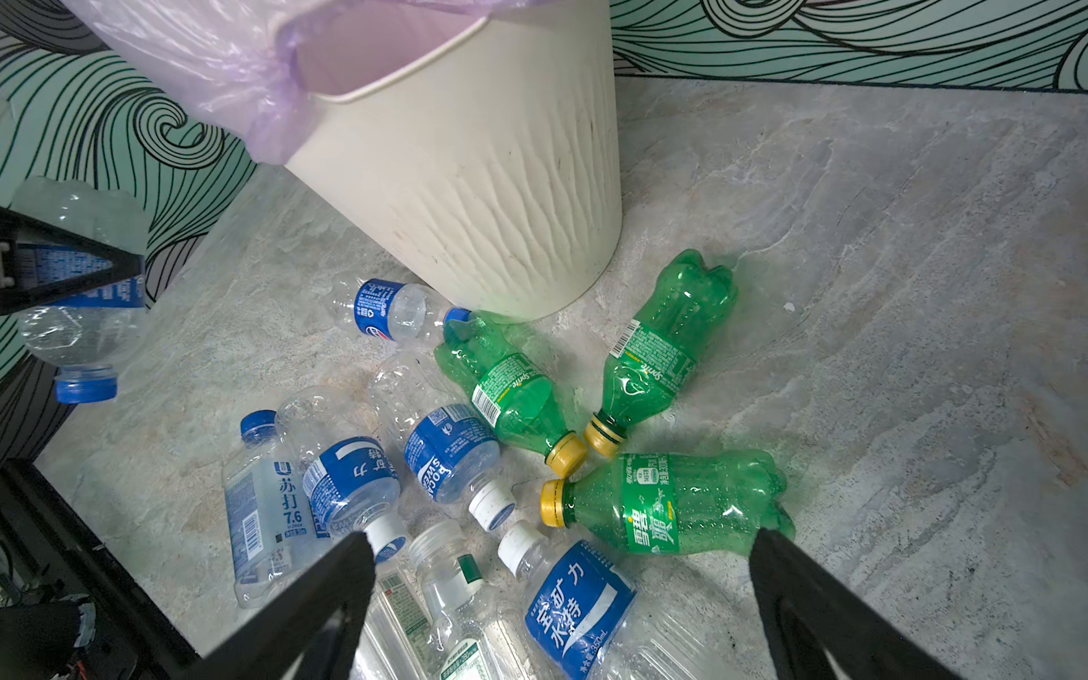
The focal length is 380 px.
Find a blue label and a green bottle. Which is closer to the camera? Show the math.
Blue label: pixel (583, 598), depth ~ 22.9 cm
Green bottle: pixel (655, 355), depth ~ 27.7 cm
Compare the depths: 22.9 < 27.7
Closer: blue label
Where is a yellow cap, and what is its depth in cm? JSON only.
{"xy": [553, 487], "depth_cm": 27.7}
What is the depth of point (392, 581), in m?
0.289
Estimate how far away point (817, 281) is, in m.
0.326
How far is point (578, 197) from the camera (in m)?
0.276
